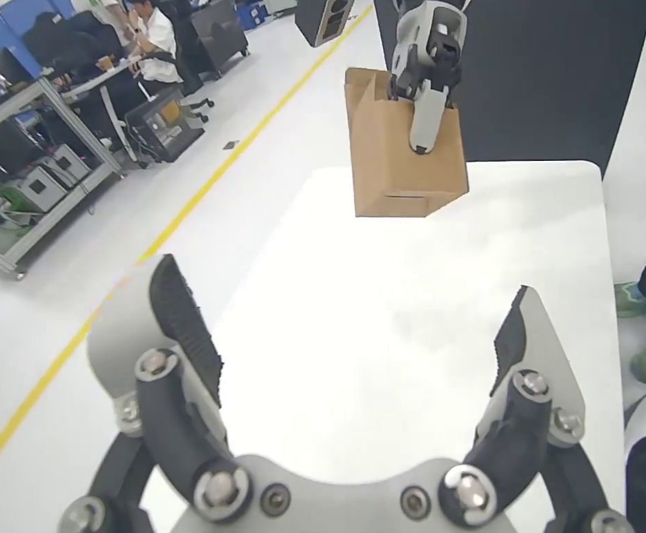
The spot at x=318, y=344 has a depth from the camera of 50.8 centimeters.
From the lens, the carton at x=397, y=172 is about 27.3 centimeters away.
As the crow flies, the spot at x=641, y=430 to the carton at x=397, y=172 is 75.2 centimeters.
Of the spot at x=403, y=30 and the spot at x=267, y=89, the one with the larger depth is the spot at x=267, y=89.
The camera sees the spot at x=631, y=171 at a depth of 129.2 centimeters.
